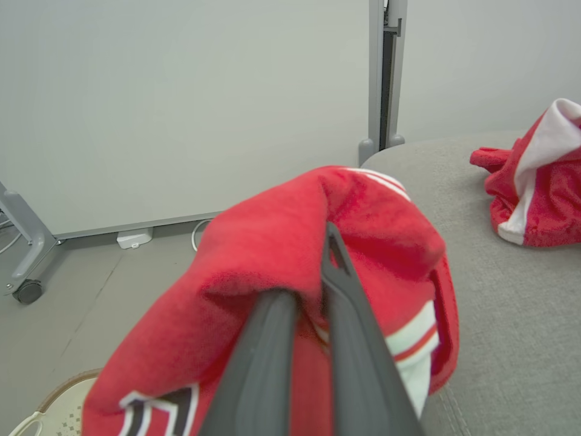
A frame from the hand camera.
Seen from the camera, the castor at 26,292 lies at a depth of eighty-one centimetres.
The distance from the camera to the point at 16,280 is eighty centimetres.
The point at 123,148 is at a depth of seventy-five centimetres.
